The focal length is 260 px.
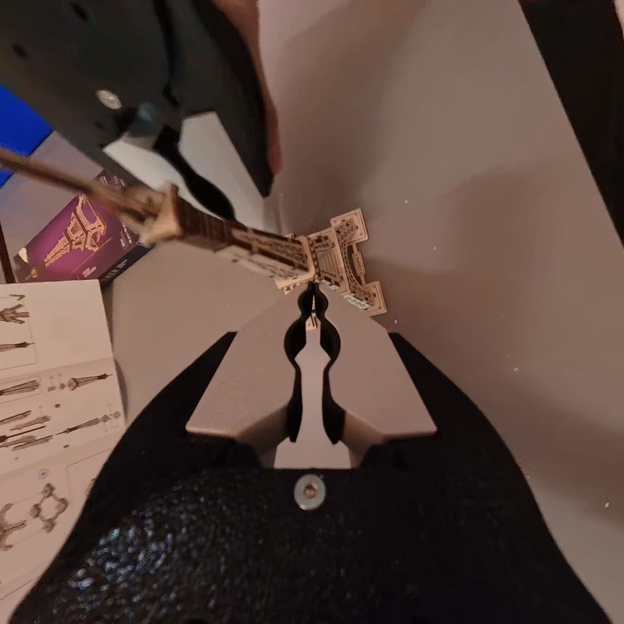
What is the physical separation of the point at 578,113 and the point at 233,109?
0.925ft

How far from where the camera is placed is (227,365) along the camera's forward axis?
83 millimetres

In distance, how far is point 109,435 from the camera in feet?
0.93

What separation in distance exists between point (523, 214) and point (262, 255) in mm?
181

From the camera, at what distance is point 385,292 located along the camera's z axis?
205 mm

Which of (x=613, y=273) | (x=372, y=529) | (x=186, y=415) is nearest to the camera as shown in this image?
(x=372, y=529)

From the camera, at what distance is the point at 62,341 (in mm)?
270

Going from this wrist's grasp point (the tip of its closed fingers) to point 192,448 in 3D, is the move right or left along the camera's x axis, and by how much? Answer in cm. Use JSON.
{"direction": "left", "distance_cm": 2.8}

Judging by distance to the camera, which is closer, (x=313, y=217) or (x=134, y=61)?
(x=134, y=61)

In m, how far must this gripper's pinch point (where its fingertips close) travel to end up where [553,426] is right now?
0.19

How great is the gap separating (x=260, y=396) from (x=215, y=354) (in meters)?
0.02

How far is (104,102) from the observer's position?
91 mm

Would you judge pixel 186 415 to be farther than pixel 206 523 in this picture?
Yes

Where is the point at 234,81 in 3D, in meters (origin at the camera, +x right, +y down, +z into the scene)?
(-0.024, -0.072, 0.081)

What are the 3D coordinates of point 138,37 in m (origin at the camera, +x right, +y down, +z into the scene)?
(-0.047, -0.075, 0.071)

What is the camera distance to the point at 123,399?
29.4 cm

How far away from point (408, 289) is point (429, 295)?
0.052 ft

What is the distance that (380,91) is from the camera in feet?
0.66

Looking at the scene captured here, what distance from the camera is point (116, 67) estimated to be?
0.08m

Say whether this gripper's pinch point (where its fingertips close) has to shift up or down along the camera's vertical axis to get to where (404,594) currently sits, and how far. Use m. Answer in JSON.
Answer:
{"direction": "down", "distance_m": 0.056}

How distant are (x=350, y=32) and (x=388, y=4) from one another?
0.03 metres

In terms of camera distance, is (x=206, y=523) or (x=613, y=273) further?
(x=613, y=273)

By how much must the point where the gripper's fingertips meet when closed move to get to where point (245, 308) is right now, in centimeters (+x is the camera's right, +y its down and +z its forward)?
(-6.2, 1.2, 9.2)

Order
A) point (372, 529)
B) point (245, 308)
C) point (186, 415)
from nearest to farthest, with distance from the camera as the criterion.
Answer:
point (372, 529) → point (186, 415) → point (245, 308)

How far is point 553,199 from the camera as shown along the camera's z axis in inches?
6.74

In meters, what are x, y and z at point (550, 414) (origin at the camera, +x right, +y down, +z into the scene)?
(0.159, 0.068, 0.175)

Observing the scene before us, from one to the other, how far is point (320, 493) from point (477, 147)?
23.1 centimetres
